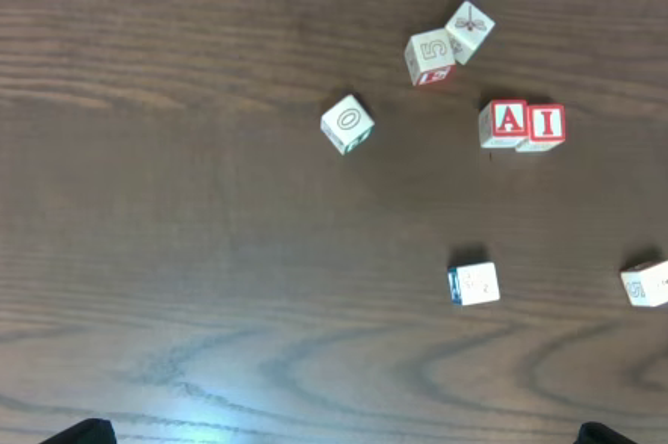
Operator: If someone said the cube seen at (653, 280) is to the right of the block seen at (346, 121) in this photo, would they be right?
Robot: yes
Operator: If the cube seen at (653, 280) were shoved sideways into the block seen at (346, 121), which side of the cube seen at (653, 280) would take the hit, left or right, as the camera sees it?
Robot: left
